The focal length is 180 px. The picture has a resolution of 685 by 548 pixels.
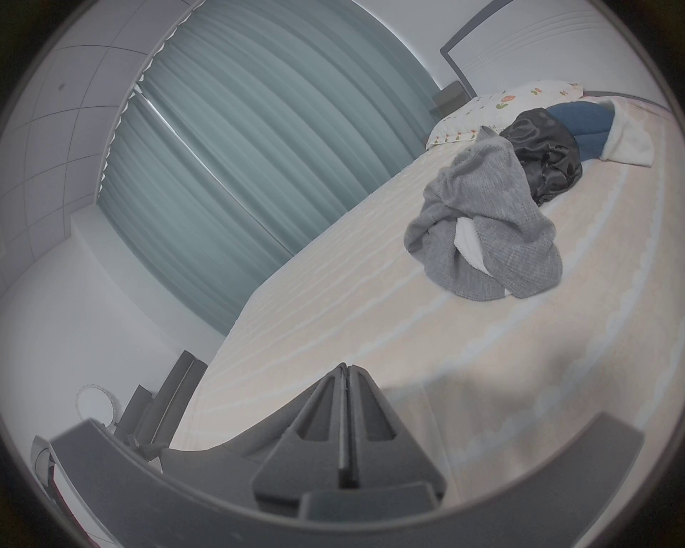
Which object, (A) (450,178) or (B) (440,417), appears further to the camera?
(A) (450,178)

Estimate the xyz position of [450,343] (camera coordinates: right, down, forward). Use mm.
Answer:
(109, 70, 164)

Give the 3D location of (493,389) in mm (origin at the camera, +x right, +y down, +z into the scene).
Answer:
(121, 93, 107)

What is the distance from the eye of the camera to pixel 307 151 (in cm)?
119.1

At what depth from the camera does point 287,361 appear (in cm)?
35.2

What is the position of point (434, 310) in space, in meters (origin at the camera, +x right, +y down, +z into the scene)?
(0.111, 0.044, 0.207)

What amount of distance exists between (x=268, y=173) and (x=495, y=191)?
1.504 meters

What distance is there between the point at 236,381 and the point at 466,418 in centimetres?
56.8

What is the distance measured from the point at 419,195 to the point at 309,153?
107.1 centimetres

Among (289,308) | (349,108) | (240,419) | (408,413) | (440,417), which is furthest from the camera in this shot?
(349,108)

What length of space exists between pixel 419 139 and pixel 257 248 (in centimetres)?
163.3

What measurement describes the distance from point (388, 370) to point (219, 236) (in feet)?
6.130

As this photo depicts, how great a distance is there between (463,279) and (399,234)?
23.7cm

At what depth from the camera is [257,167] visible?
1.243 metres

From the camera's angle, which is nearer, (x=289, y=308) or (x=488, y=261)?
(x=488, y=261)

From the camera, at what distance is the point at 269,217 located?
1.441m

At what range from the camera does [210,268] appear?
170.7 cm

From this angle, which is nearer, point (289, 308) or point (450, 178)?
point (450, 178)

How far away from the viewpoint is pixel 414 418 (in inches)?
5.27

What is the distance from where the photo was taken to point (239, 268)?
1.702 meters

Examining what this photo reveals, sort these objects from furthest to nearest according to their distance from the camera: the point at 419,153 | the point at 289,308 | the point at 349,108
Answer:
the point at 419,153 → the point at 349,108 → the point at 289,308

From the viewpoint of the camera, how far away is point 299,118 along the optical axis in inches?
42.02

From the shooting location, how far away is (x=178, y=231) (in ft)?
4.825
